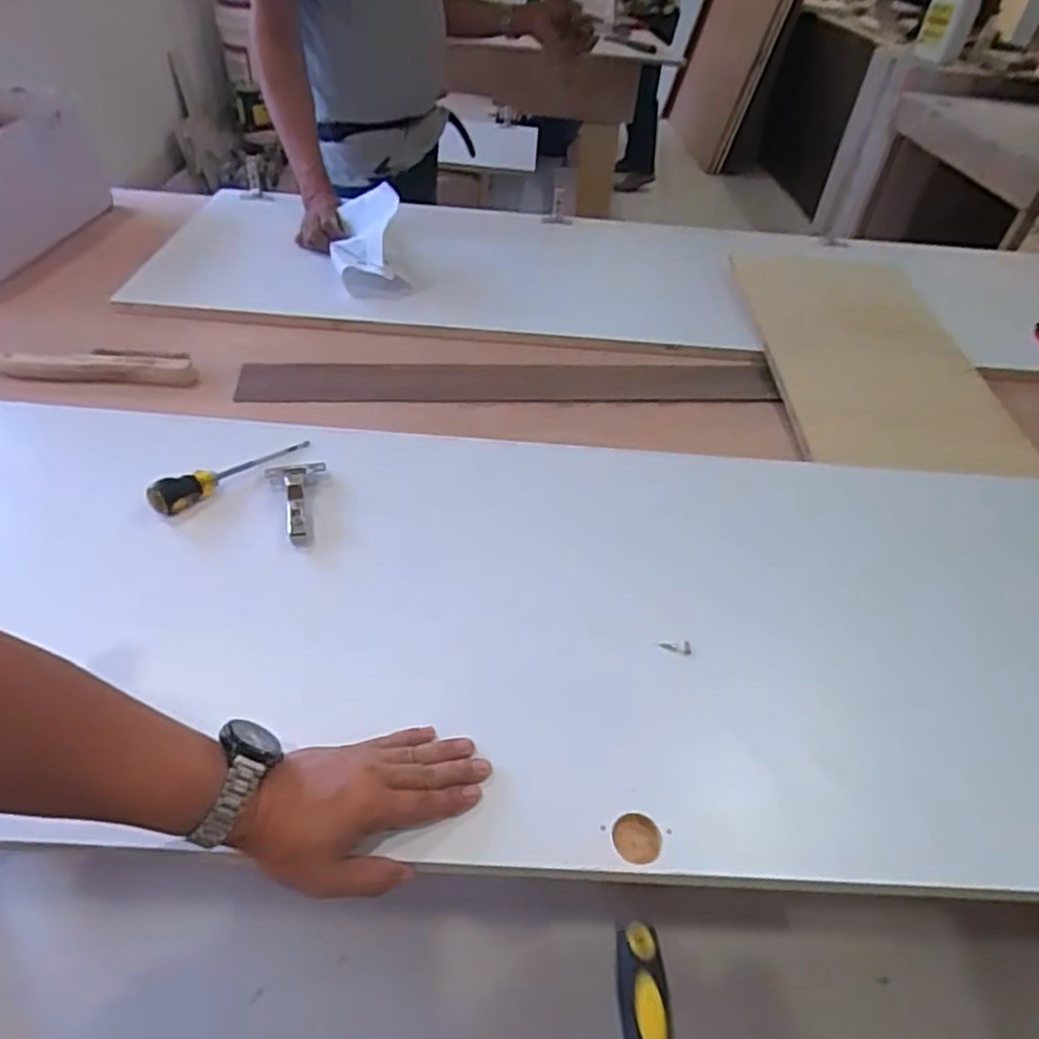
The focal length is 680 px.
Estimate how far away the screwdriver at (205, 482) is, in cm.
69.7
